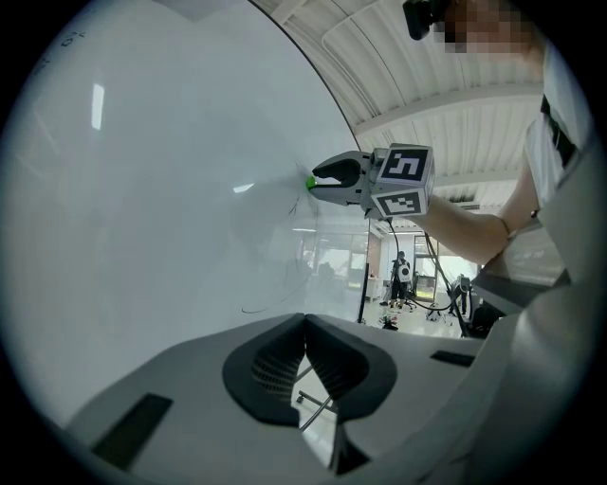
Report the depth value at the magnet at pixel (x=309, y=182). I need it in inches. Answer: It's about 10.6 inches away.
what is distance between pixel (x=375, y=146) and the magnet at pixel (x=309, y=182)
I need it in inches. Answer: Somewhere around 94.6 inches.
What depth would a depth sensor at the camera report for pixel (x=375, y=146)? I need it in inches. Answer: Roughly 73.9 inches from the viewpoint.
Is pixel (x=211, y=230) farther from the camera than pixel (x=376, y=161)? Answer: Nope.
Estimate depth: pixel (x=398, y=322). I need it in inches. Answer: Roughly 109.8 inches.
